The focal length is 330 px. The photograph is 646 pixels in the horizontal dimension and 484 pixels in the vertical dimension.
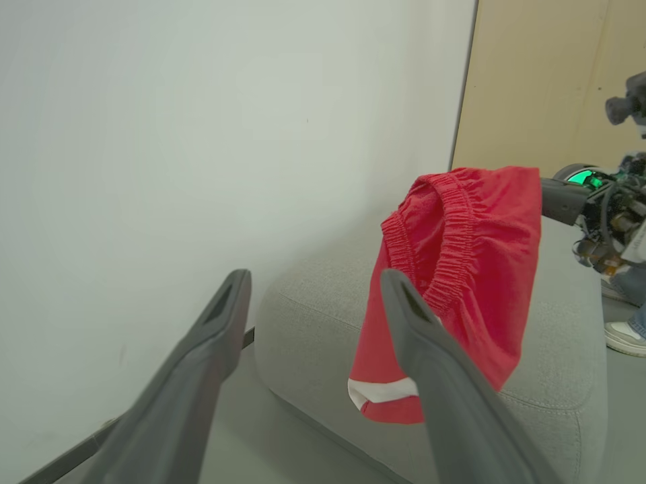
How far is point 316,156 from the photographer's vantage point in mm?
1030

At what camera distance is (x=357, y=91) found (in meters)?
1.108

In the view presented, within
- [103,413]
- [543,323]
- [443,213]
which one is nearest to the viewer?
[443,213]

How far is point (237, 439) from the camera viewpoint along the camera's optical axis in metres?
0.733

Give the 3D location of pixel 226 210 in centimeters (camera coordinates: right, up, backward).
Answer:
(-23.8, 7.6, -81.6)

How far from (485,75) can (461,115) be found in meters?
0.220

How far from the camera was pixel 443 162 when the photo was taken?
1898 millimetres

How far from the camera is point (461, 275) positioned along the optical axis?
208 millimetres

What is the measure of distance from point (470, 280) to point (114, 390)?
79.2 centimetres

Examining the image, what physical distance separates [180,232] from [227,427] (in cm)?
45.5

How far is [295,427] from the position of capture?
0.762 meters

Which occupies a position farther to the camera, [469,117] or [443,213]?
[469,117]

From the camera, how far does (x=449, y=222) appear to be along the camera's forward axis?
8.61 inches

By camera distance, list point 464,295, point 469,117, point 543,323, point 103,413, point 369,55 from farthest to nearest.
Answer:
point 469,117 > point 369,55 > point 103,413 > point 543,323 > point 464,295

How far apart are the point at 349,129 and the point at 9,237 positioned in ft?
3.088

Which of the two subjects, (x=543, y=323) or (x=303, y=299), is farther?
(x=303, y=299)

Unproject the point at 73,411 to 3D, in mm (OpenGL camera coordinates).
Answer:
(-496, -339, -647)

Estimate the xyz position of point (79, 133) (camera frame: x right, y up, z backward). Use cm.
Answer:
(-40.7, 18.1, -53.7)

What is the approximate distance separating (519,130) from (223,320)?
1.987 meters

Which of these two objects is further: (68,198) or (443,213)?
(68,198)

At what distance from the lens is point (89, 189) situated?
573 mm

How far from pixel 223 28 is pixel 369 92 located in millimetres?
616

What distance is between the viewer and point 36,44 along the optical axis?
1.516 feet
